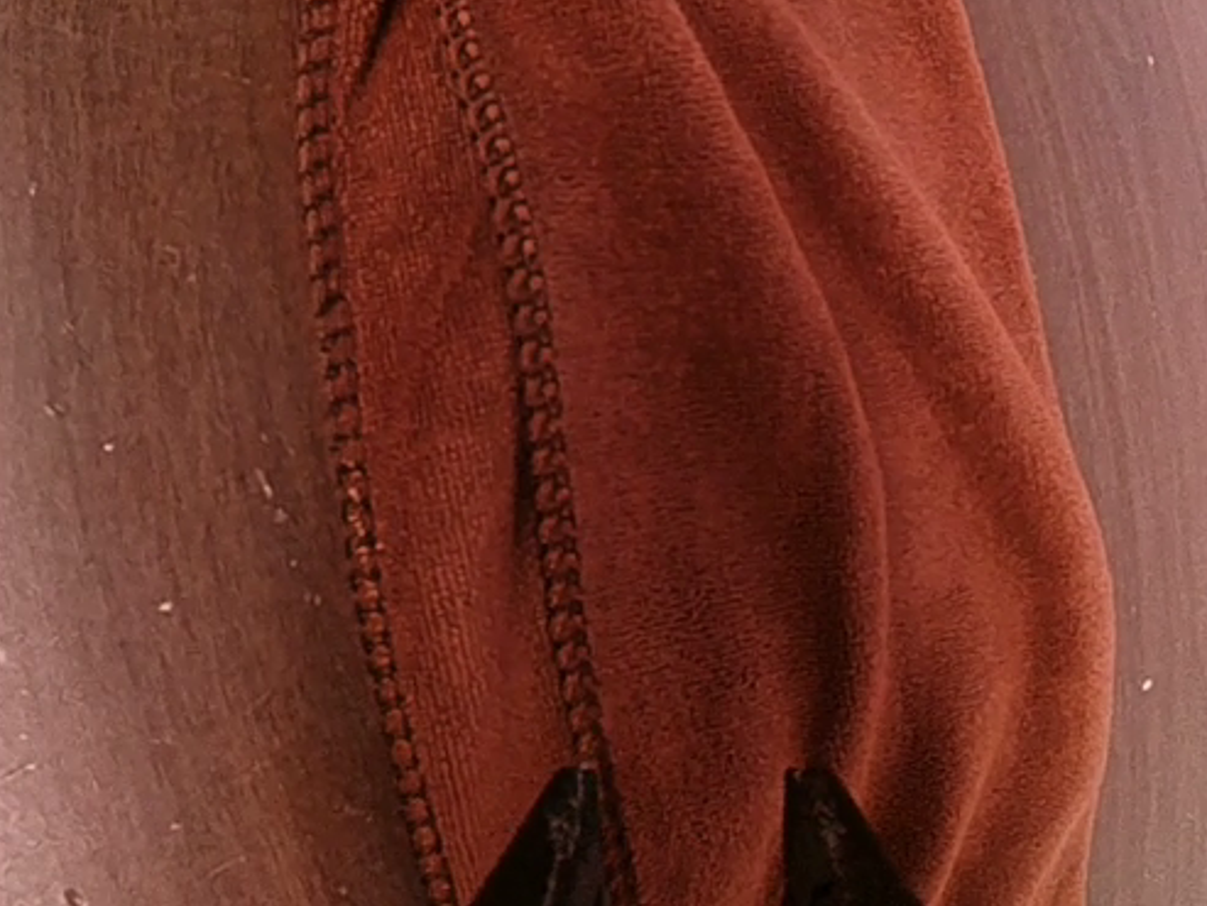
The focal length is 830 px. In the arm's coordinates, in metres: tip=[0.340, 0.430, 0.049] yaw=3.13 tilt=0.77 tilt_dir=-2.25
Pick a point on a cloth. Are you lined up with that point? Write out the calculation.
Cloth: at (716, 508)
Going straight down, the gripper lands at: (606, 749)
Gap right in the picture ≈ 0.019 m
Gap up in the picture ≈ 0.036 m
Picture right, in the arm's axes = (cos(yaw), sin(yaw)) = (cos(3.13), sin(3.13)) = (-1.000, 0.012)
Picture up, in the arm's axes = (-sin(yaw), cos(yaw)) = (-0.012, -1.000)
Move = gap right · picture right + gap up · picture up = 0.019 · (-1.000, 0.012) + 0.036 · (-0.012, -1.000) = (-0.019, -0.036) m
Goal = tip + move = (0.340, 0.430) + (-0.019, -0.036) = (0.321, 0.394) m
Length of the move = √((-0.019)² + (-0.036)²) = 0.041 m
Lined up (within 0.02 m)? 0.041 ≥ 0.02, so no
